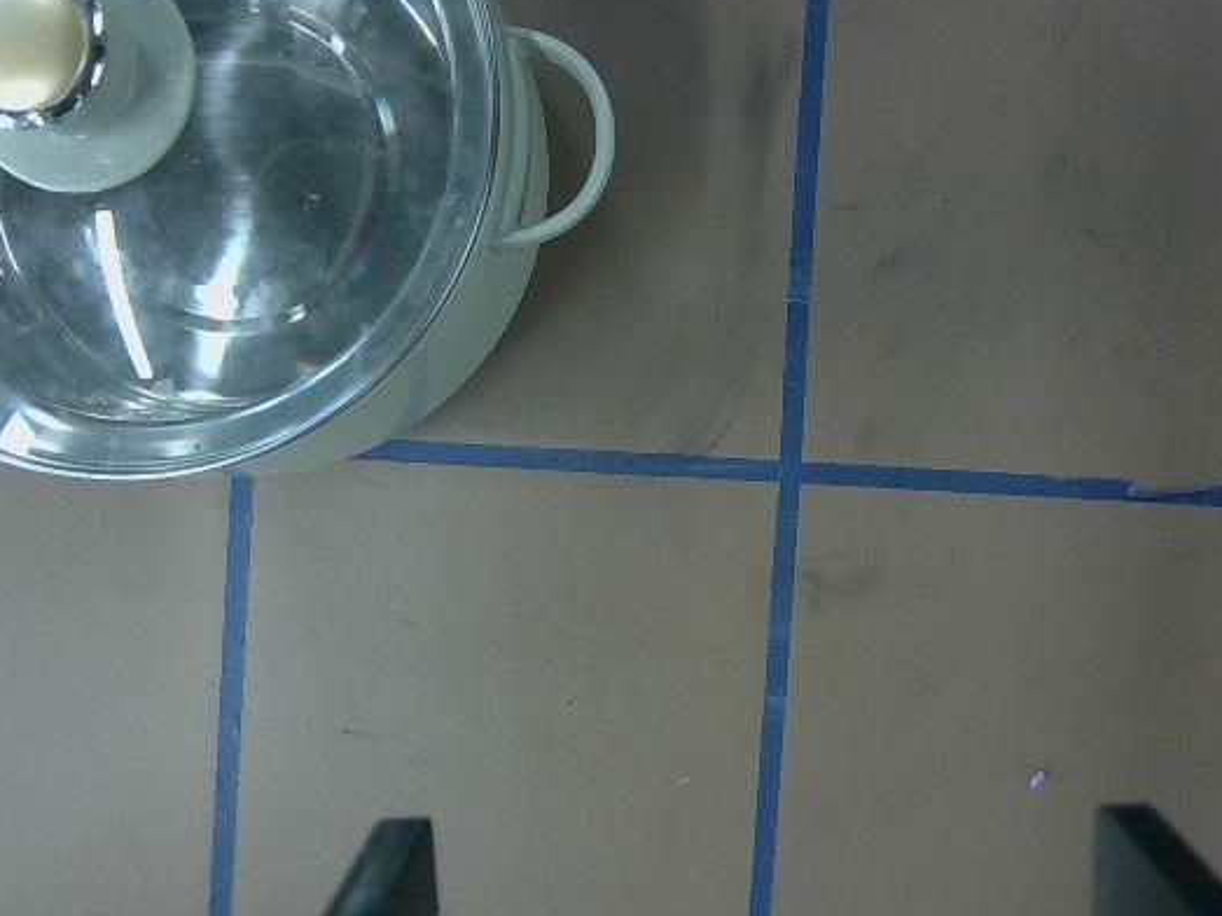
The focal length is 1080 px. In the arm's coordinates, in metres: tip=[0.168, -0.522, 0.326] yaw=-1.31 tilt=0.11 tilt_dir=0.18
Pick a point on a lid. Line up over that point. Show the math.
Lid: at (174, 318)
Spot straight below the gripper: (700, 579)
Gap right in the picture ≈ -0.187 m
Gap up in the picture ≈ 0.107 m
Picture right, in the arm's axes = (cos(yaw), sin(yaw)) = (cos(-1.31), sin(-1.31)) = (0.258, -0.966)
Picture up, in the arm's axes = (-sin(yaw), cos(yaw)) = (0.966, 0.258)
Move = gap right × picture right + gap up × picture up = -0.187 × (0.258, -0.966) + 0.107 × (0.966, 0.258) = (0.055, 0.208) m
New position = tip + move = (0.168, -0.522) + (0.055, 0.208) = (0.223, -0.314) m
Distance to move = √(0.055² + 0.208²) = 0.215 m
Lined up before the move (within 0.02 m)? 0.215 ≥ 0.02, so no
